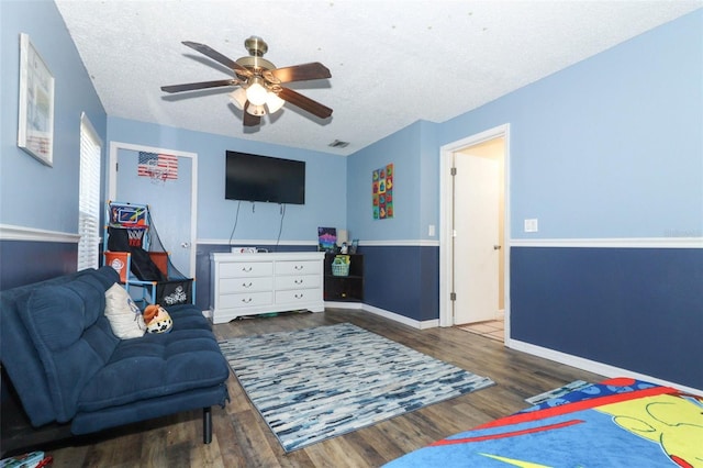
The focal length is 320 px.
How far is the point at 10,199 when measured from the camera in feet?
4.78

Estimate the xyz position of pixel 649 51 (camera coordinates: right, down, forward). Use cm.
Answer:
(208, -128, 225)

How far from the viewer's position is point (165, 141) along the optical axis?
13.5 feet

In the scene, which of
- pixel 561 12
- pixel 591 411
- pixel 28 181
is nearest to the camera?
pixel 591 411

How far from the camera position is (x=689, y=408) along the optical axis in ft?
3.17

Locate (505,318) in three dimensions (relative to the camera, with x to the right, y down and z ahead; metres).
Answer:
(1.51, 0.82, 3.15)

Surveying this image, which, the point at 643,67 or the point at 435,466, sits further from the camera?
the point at 643,67

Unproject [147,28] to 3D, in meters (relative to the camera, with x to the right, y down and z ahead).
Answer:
(-1.44, -1.45, 2.27)

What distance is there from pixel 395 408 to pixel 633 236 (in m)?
2.04

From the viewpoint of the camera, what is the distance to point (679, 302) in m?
2.07

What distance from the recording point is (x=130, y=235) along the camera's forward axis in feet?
11.9

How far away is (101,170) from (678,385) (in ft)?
17.5

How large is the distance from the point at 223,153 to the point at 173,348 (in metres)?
3.38

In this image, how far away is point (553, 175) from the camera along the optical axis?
2785mm

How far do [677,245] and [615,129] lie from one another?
36.5 inches

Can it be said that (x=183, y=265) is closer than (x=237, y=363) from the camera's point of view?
No

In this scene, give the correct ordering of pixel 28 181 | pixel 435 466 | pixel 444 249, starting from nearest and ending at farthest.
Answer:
1. pixel 435 466
2. pixel 28 181
3. pixel 444 249

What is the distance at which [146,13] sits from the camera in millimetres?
2125

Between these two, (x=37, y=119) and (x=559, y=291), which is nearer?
(x=37, y=119)

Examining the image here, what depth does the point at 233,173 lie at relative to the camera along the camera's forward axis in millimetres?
4438

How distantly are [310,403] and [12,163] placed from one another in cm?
196

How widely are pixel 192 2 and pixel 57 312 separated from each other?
1932 millimetres

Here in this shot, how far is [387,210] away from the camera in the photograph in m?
4.40
